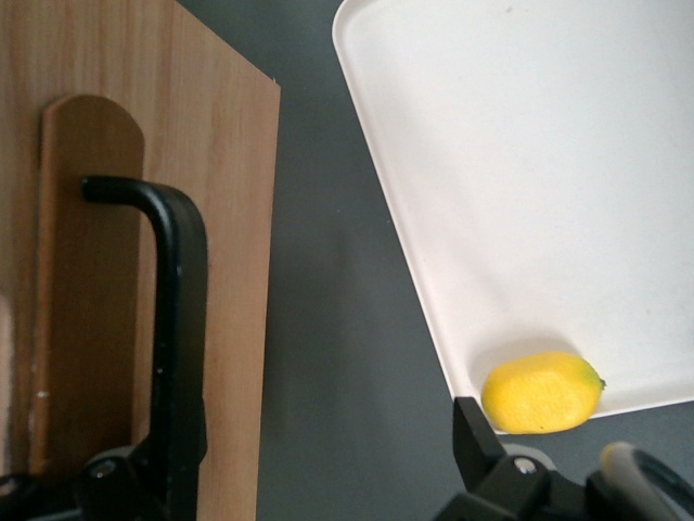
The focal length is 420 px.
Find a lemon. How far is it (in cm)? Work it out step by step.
Pixel: (540, 393)
Edges: (533, 355), (552, 431)
Size in the image = √((552 - 533)² + (431 - 355)²) = 78 px
Physical size ≈ 5.2 cm
Depth = focal length × physical size / size in the image = 420 × 5.2 / 78 = 28.0 cm
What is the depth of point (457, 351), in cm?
34.3
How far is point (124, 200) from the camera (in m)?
0.11
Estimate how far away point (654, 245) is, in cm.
29.5
